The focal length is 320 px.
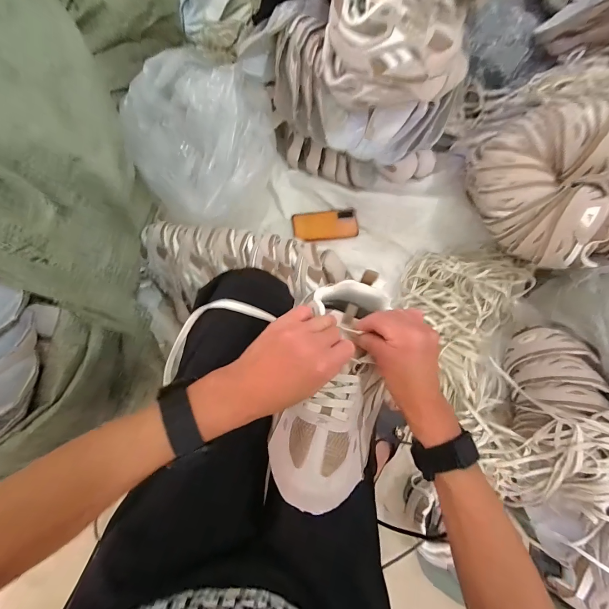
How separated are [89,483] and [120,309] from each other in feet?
1.211

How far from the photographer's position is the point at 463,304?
2.311 feet

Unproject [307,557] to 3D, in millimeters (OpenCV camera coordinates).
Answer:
(3, 265, 333)

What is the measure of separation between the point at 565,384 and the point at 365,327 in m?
0.535

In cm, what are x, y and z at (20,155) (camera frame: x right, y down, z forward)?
(-35.2, -18.4, 39.4)

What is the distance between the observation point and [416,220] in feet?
2.627

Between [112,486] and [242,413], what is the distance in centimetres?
9.9

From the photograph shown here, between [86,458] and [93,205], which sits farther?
[93,205]

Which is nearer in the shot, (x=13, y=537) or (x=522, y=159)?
(x=13, y=537)

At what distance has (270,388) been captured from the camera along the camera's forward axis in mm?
262

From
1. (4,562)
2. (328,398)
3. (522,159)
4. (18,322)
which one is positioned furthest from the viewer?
(522,159)

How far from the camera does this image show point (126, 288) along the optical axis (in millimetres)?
545

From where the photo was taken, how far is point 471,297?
0.709 meters

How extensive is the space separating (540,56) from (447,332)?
29.18 inches

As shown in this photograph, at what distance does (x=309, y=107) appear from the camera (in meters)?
0.709

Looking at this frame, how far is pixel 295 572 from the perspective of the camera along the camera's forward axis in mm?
327

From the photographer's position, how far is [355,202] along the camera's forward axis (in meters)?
0.831

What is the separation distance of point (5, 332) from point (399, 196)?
82.3cm

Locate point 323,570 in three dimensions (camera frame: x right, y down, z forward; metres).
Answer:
(0.019, 0.274, 0.327)

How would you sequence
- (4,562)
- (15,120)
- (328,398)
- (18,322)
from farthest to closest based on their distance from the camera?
1. (18,322)
2. (15,120)
3. (328,398)
4. (4,562)

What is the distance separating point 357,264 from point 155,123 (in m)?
0.510

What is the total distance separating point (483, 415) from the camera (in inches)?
26.09

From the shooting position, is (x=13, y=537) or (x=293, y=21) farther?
(x=293, y=21)
